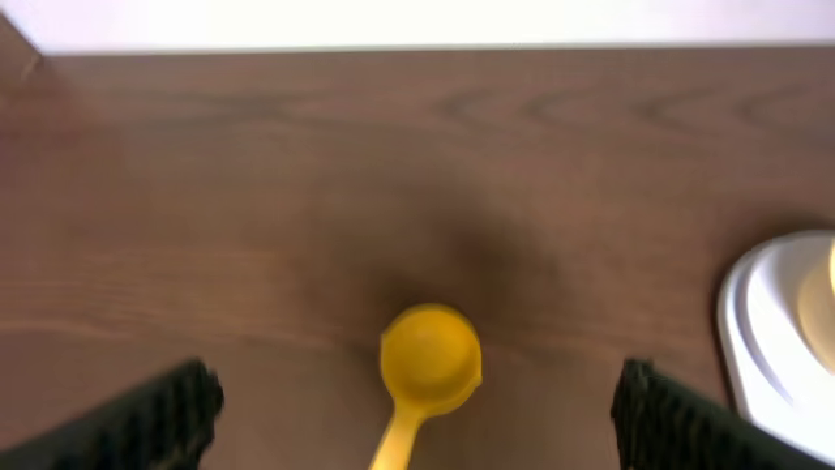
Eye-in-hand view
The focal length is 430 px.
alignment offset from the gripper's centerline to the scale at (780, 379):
Right: 21 centimeters, down: 11 centimeters
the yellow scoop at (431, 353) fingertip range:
19 centimeters
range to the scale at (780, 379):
25 centimeters
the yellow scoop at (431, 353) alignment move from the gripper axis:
Right: 1 centimeter, then down: 12 centimeters
